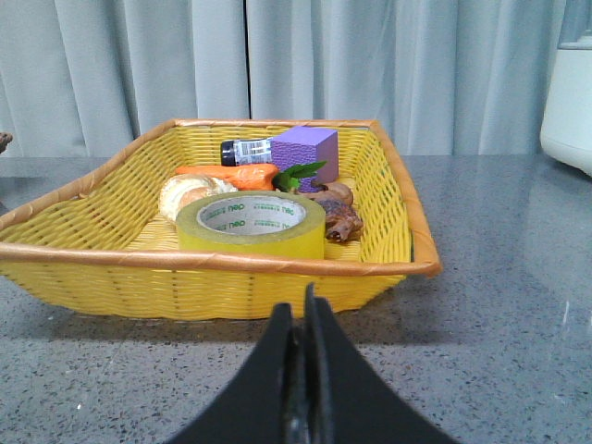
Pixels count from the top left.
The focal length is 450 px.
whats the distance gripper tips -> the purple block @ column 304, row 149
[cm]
40.6 cm.
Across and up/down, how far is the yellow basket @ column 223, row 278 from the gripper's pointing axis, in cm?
Left by 4.5 cm / down by 5.9 cm.
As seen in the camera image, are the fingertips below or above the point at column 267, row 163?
Below.
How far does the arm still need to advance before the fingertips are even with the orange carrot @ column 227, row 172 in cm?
40.0 cm.
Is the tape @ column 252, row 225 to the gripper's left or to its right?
Left.
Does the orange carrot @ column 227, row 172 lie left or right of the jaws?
Left.
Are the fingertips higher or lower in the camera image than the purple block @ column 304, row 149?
Lower.
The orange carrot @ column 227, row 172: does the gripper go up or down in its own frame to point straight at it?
Down.
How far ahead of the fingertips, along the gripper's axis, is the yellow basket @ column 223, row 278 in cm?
13.6 cm.
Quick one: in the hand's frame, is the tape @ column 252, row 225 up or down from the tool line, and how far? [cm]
Down by 7.5 cm.
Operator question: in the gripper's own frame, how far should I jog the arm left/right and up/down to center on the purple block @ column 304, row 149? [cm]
Right by 0.7 cm / down by 4.3 cm.
